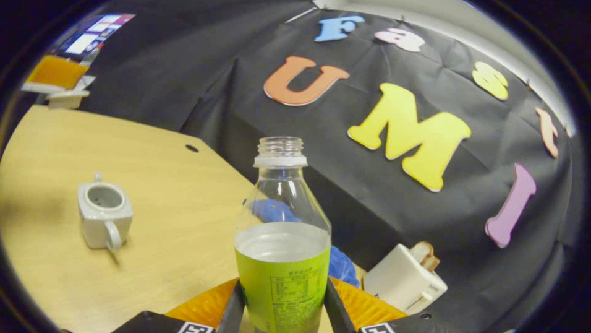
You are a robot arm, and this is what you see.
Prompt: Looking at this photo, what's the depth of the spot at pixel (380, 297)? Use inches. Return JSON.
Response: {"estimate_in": 11.9}

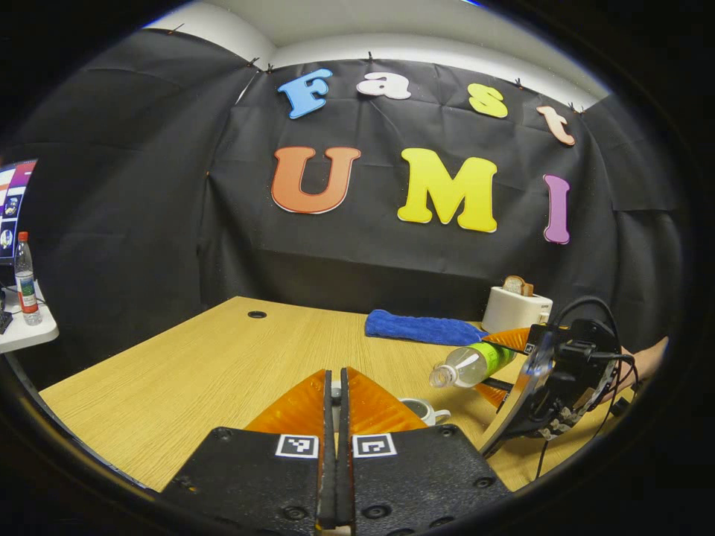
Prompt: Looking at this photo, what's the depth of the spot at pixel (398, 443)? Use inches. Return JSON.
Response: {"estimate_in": 2.4}

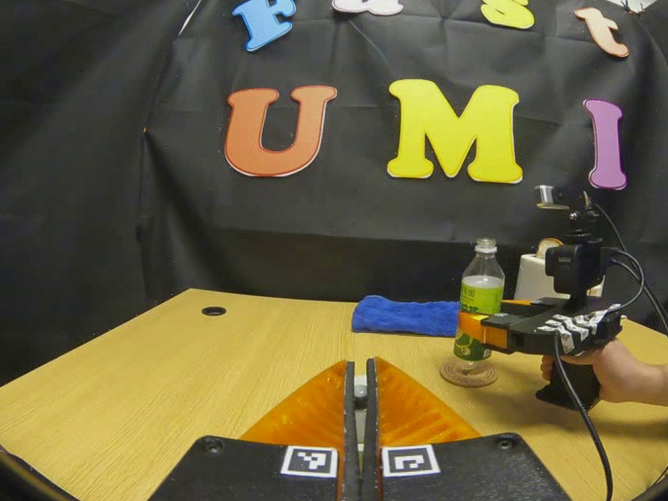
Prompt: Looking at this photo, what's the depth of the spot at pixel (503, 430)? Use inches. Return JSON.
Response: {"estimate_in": 9.8}

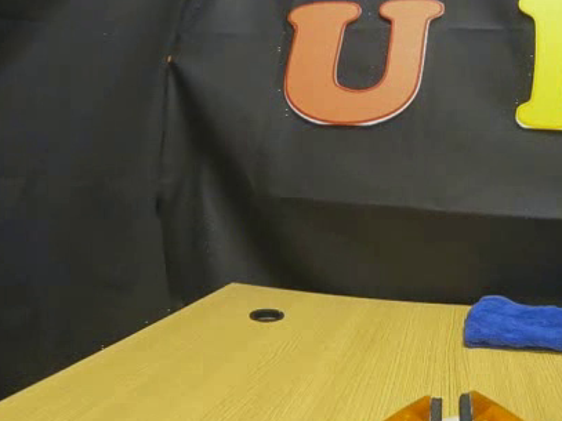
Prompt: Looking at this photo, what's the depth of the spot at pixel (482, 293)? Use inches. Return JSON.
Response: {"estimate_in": 25.5}

